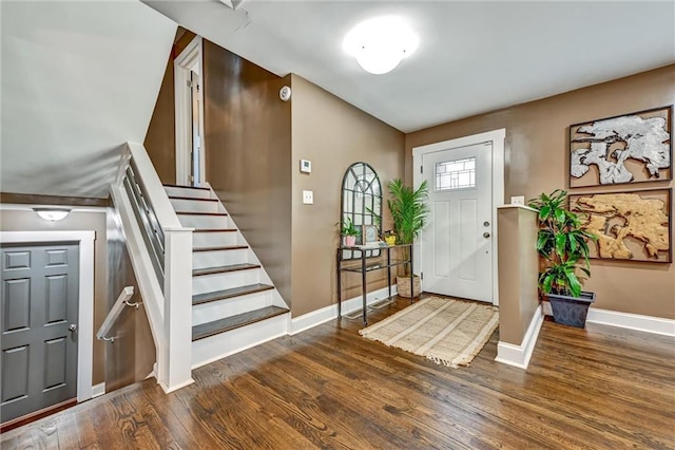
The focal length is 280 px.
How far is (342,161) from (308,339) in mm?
1829

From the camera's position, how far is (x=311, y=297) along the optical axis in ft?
8.87

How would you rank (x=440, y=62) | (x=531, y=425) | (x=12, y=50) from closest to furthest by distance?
(x=531, y=425) < (x=12, y=50) < (x=440, y=62)

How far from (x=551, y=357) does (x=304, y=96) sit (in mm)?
2939

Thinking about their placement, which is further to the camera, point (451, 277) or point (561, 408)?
point (451, 277)

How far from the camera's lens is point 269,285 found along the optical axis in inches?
106

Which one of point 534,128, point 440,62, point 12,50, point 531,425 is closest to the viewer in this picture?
point 531,425

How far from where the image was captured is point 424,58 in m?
2.31

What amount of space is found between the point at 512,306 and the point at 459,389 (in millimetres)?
711

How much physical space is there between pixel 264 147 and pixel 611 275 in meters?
3.62

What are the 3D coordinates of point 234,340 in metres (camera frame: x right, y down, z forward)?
(-0.79, 0.89, 2.16)

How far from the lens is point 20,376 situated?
3086 mm

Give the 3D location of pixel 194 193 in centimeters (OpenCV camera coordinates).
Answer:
(-179, -39, 350)

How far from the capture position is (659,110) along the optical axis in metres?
2.47

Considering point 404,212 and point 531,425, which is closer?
point 531,425

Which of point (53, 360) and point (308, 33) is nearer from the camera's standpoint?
point (308, 33)

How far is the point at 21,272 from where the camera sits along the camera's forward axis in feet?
10.0

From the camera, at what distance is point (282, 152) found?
2.64 m

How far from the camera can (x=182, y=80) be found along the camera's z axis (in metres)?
4.25

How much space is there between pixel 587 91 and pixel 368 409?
3538mm

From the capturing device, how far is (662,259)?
2.45 metres

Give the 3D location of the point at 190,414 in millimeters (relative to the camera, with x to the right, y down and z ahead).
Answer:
(-760, 979, 1448)

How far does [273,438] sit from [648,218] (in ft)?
11.3
